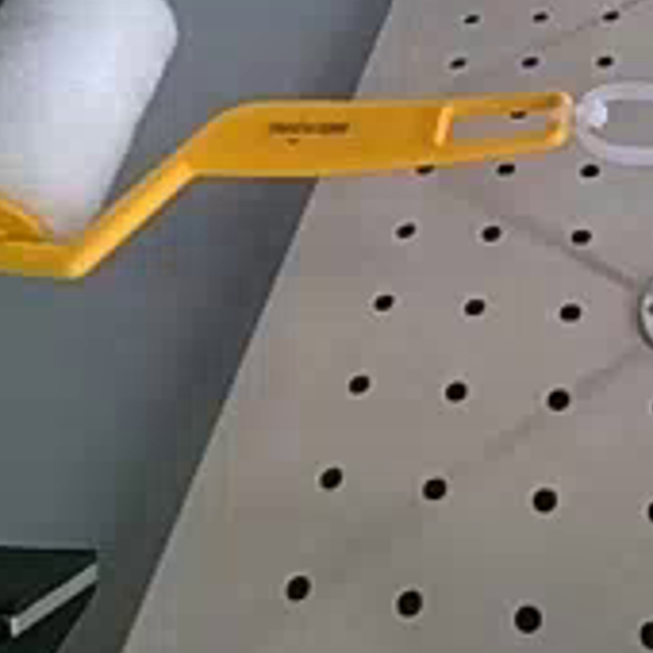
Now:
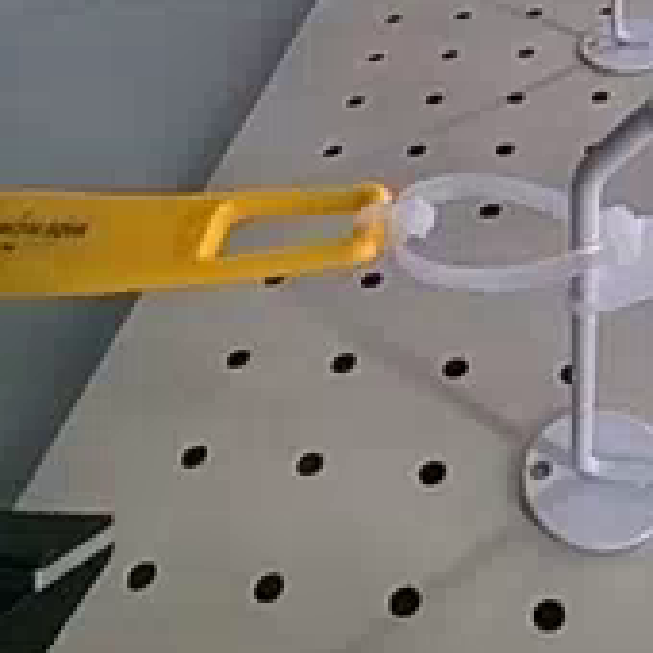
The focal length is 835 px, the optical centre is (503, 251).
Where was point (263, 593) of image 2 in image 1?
[452, 395]
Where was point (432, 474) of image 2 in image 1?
[570, 313]
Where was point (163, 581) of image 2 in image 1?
[376, 388]
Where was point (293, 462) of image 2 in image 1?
[462, 306]
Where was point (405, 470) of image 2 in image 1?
[549, 311]
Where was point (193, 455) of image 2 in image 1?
[383, 301]
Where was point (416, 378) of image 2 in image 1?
[550, 244]
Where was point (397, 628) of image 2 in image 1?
[554, 417]
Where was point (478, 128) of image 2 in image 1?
[581, 43]
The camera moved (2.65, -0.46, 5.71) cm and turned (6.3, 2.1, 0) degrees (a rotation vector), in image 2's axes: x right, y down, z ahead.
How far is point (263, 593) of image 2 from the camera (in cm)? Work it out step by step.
Same point in image 1: (452, 395)
Lens distortion: small
With the camera's turn undone = (452, 395) rotated by (-6.3, -2.1, 0) degrees = (419, 492)
Shift in x = 419 - 263 = 156 px
Pixels from centre = 419 - 503 = -84 px
Depth = (focal length * move right - pixels from centre * move ahead) / shift = (835 * 2.65 - (-84) * 5.71) / 156 = (2212.75 - (-479.64)) / 156 = 2692.39 / 156 = 17.3 cm
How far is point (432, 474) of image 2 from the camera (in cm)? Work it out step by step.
Same point in image 1: (570, 313)
Lens distortion: small
With the camera's turn undone = (570, 313) rotated by (-6.3, -2.1, 0) degrees = (540, 406)
Shift in x = 540 - 432 = 108 px
Pixels from centre = 540 - 503 = 37 px
Depth = (focal length * move right - pixels from centre * move ahead) / shift = (835 * 2.65 - 37 * 5.71) / 108 = (2212.75 - 211.27) / 108 = 2001.48 / 108 = 18.5 cm
